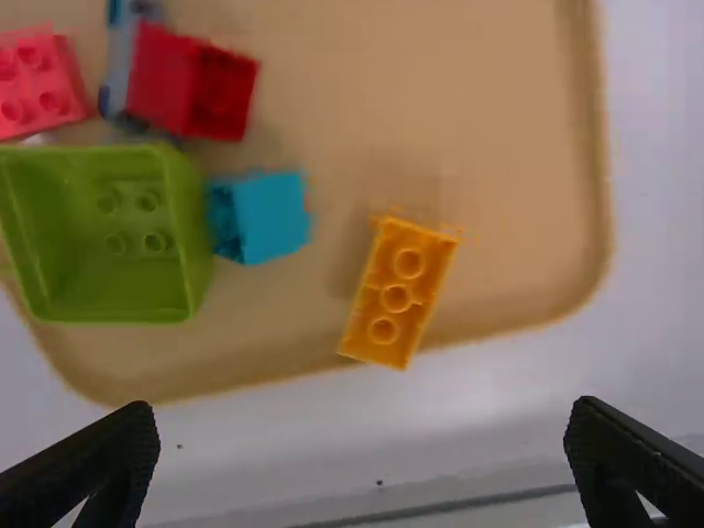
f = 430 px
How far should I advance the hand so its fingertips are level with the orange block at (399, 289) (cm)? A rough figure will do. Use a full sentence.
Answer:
Along the gripper's pointing direction, the orange block at (399, 289) lies ahead of the fingertips by 9 cm.
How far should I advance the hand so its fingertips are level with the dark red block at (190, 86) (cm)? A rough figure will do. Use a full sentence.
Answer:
Along the gripper's pointing direction, the dark red block at (190, 86) lies ahead of the fingertips by 9 cm.
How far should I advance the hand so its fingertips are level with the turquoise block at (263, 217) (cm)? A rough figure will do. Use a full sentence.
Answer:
Along the gripper's pointing direction, the turquoise block at (263, 217) lies ahead of the fingertips by 9 cm.
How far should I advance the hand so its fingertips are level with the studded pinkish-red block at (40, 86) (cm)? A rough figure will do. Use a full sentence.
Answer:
Along the gripper's pointing direction, the studded pinkish-red block at (40, 86) lies ahead of the fingertips by 11 cm.
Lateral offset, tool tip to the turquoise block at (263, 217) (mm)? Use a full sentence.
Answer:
With respect to the gripper tips, the lateral displacement of the turquoise block at (263, 217) is 39 mm left.
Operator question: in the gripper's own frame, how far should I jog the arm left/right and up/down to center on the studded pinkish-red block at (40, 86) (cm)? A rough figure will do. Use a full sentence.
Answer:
The alignment correction needed for the studded pinkish-red block at (40, 86) in the gripper frame is 12 cm left and 6 cm up.
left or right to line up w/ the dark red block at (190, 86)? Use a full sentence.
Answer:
The dark red block at (190, 86) is positioned to the gripper's left.
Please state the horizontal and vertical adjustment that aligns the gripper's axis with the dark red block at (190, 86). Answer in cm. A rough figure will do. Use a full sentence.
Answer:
The alignment correction needed for the dark red block at (190, 86) in the tool frame is 6 cm left and 6 cm up.
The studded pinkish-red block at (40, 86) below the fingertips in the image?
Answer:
No.
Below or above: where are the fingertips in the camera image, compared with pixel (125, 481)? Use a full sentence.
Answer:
In the camera image, the fingertips are above pixel (125, 481).
